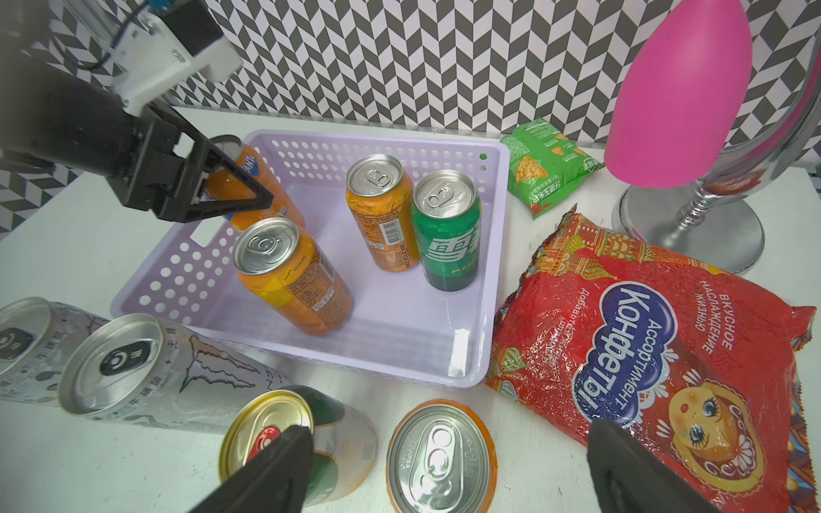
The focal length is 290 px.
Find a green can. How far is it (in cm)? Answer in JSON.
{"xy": [446, 212], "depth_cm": 24.0}
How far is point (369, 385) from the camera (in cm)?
28.6
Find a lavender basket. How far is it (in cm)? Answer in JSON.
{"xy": [414, 332], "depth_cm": 30.7}
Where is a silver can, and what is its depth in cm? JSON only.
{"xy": [152, 375], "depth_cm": 16.0}
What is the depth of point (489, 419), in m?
0.263
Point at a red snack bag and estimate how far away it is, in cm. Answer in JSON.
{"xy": [634, 337], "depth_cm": 24.6}
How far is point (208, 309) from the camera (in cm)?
33.9
